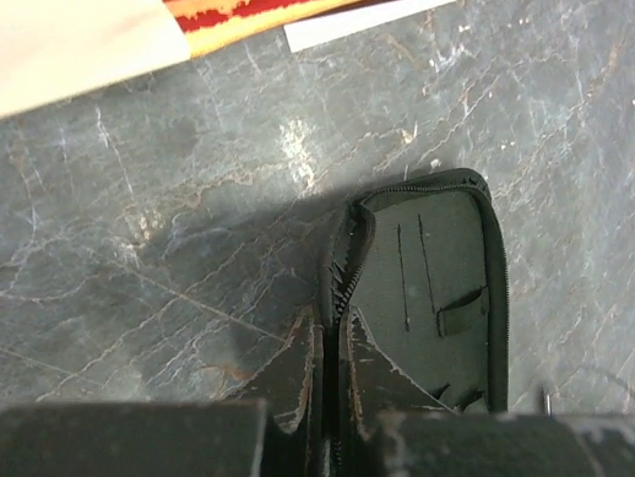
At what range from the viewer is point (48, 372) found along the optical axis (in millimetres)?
155

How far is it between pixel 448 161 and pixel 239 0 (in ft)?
0.457

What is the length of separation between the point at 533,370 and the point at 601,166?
0.568 feet

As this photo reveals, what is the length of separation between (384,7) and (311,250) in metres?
0.118

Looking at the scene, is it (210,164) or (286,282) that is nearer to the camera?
(210,164)

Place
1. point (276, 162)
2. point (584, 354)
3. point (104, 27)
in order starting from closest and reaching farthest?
point (104, 27), point (276, 162), point (584, 354)

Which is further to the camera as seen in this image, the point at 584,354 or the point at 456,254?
the point at 584,354

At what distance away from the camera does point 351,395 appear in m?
0.081

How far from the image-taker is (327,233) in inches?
8.37

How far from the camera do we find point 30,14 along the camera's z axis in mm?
141

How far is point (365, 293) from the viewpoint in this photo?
231mm

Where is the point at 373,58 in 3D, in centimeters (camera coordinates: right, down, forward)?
(2.6, -8.3, 22.3)

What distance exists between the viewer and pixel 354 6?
21.3cm

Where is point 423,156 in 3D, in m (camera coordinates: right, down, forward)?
(0.055, -0.043, 0.249)

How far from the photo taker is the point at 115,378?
16.7 centimetres

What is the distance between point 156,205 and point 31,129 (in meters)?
0.043

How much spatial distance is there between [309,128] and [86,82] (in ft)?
0.287

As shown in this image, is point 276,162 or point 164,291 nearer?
point 164,291

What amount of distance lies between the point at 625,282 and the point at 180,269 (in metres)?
0.416

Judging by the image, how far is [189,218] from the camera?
178mm

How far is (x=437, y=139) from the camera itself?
0.833ft

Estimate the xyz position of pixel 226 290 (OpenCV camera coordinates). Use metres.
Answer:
(-0.035, 0.020, 0.189)

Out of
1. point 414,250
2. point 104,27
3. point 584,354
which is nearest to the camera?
point 104,27
